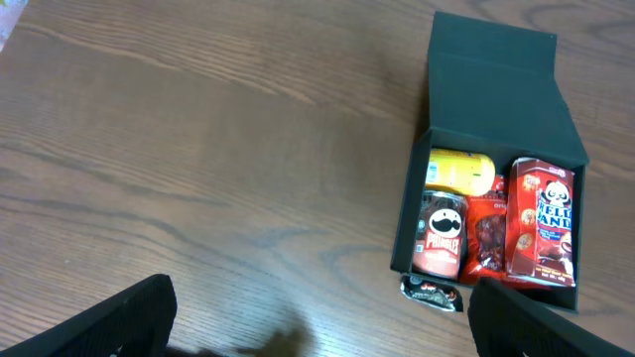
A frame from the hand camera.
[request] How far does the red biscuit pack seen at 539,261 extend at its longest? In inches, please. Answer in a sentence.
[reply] End to end, the red biscuit pack seen at 539,261 spans about 5.7 in.
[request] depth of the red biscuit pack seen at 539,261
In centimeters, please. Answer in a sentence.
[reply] Looking through the camera, the red biscuit pack seen at 539,261 is about 36.1 cm away.
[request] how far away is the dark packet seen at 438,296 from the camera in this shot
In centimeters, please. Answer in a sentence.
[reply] The dark packet seen at 438,296 sits 42.0 cm from the camera.
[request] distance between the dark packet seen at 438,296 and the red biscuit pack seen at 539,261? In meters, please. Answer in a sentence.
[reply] As the crow flies, the dark packet seen at 438,296 to the red biscuit pack seen at 539,261 is 0.126 m.
